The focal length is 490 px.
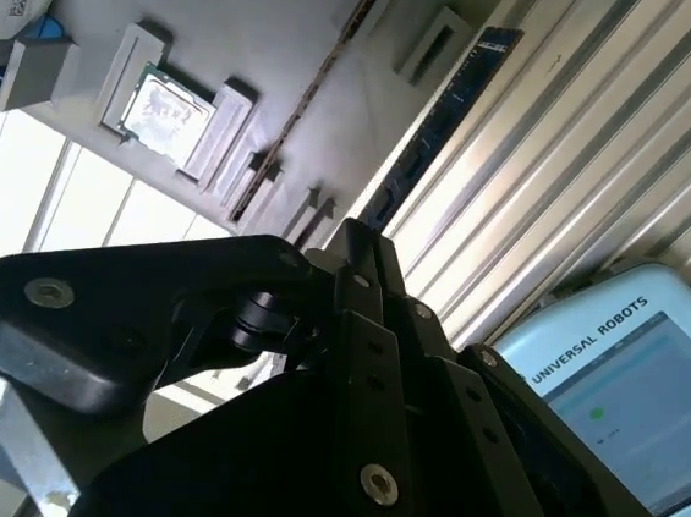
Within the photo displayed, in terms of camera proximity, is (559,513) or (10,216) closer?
(559,513)

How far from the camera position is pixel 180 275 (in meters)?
0.091

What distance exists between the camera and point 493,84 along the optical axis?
250mm

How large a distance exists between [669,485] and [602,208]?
219 mm

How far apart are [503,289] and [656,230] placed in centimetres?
9.5

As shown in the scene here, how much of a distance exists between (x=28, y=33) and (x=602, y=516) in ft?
0.881

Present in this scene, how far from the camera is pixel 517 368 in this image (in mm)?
289

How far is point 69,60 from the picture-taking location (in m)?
0.235

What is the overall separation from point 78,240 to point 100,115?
3.41 inches

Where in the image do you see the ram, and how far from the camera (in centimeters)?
(469, 77), 15.1 centimeters

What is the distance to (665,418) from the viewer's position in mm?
313

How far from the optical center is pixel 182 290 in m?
0.087

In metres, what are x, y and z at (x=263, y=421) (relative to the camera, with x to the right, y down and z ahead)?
(-0.013, 0.025, 0.074)

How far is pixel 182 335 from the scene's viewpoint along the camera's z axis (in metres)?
0.092

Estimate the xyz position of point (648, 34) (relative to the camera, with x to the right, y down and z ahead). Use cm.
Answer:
(15.0, -11.1, 23.9)

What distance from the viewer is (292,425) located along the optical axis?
7.5 centimetres

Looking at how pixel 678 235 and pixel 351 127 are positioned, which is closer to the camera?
pixel 351 127
